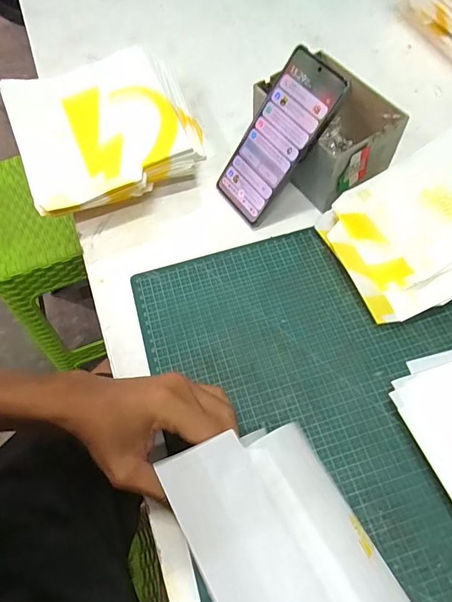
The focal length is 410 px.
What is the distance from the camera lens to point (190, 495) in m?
0.238

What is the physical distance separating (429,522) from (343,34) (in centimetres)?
64.2

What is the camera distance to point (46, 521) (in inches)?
16.29

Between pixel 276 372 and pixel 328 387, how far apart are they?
49 millimetres

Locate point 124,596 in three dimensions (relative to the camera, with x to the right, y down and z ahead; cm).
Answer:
(-10.1, 29.4, 40.9)

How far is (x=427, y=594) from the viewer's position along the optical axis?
0.972ft

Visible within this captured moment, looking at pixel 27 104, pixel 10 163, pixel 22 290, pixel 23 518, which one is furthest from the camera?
pixel 10 163

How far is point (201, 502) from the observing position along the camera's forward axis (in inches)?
9.36

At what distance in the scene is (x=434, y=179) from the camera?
0.421m

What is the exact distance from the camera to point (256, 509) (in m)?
0.246

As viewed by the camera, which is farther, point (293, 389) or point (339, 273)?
point (339, 273)

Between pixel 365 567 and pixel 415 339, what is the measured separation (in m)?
0.210

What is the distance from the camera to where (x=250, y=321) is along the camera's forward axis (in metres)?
0.407

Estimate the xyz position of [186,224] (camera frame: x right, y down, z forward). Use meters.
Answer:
(-0.044, -0.087, 0.471)

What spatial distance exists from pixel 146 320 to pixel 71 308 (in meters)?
0.869

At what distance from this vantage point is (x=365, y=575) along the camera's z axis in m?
0.242

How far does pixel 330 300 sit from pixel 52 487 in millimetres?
346

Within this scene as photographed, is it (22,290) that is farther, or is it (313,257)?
(22,290)

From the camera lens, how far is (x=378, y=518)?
1.050ft

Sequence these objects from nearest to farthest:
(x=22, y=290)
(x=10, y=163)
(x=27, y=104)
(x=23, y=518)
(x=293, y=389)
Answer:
(x=293, y=389), (x=23, y=518), (x=27, y=104), (x=22, y=290), (x=10, y=163)

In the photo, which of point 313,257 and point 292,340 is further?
point 313,257

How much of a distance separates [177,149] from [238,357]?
23.2 centimetres

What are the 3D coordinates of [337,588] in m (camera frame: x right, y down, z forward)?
(0.063, 0.162, 0.231)
